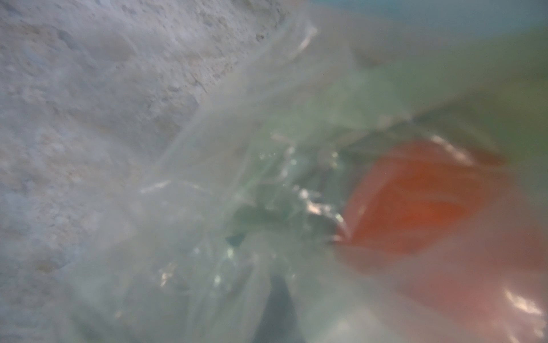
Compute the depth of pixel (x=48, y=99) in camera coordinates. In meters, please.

roughly 0.07 meters

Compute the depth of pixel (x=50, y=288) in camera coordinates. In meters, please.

roughly 0.08 meters

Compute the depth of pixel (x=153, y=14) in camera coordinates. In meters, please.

roughly 0.08 meters

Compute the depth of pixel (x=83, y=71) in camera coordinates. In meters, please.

roughly 0.07 meters

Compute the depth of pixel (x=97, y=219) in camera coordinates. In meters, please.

roughly 0.08 meters

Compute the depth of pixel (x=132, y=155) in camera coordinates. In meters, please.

roughly 0.08 meters

